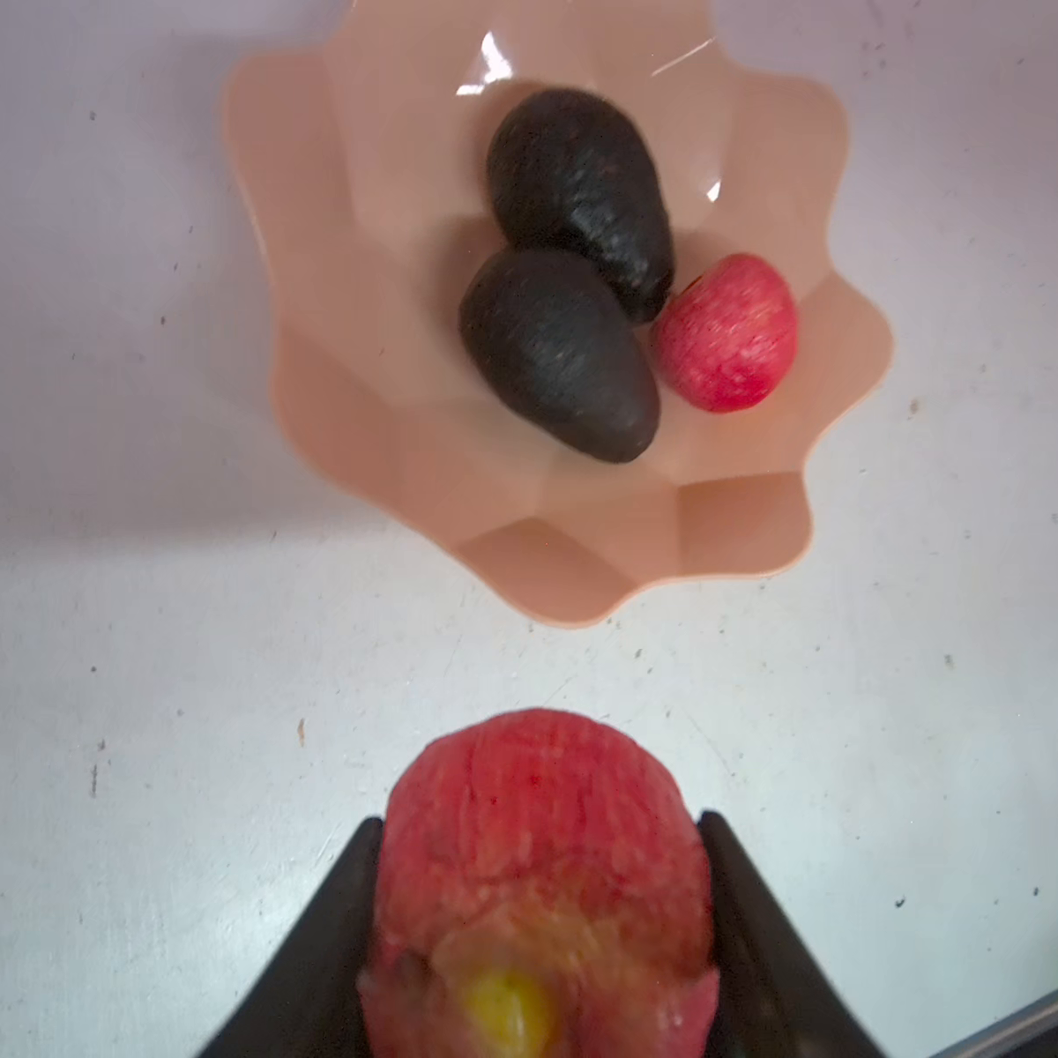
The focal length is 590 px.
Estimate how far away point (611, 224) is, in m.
0.23
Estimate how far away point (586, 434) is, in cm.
23.2
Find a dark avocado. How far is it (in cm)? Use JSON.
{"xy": [569, 167], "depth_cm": 22.3}
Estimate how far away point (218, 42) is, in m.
0.24
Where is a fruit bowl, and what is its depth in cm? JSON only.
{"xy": [358, 122], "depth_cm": 21.6}
